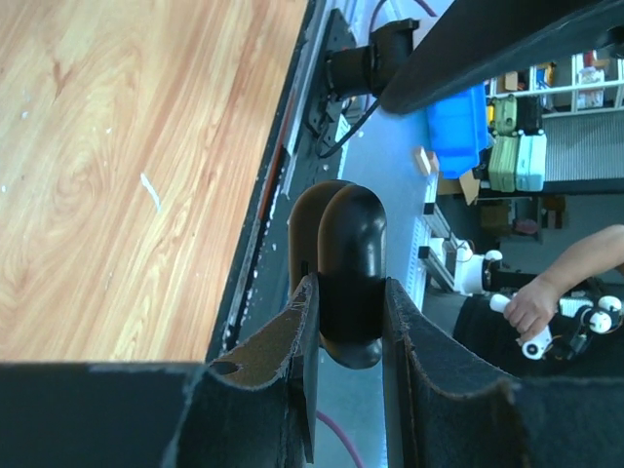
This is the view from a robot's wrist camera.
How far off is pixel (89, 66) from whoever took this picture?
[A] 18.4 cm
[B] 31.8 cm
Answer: B
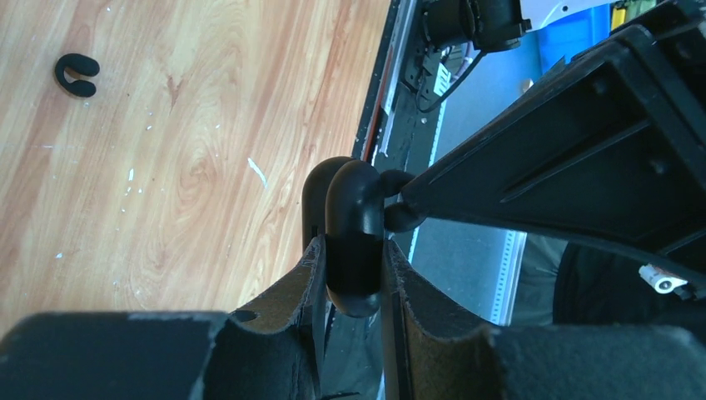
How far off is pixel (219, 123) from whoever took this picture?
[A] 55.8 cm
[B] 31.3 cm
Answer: B
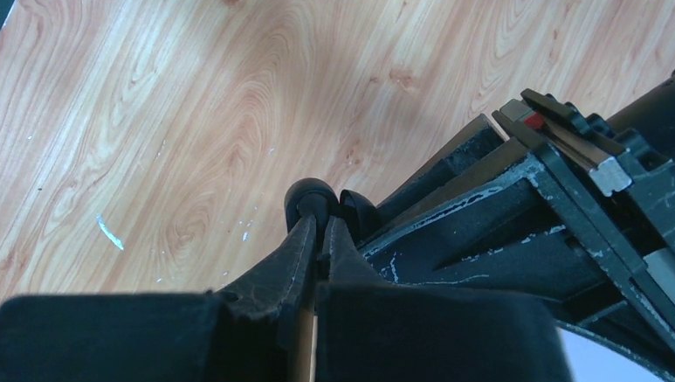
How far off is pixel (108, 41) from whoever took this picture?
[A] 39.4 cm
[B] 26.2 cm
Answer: B
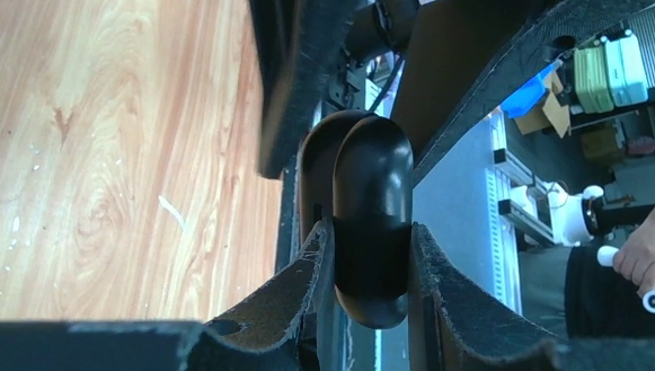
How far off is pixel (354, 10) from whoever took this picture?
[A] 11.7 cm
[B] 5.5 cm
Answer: A
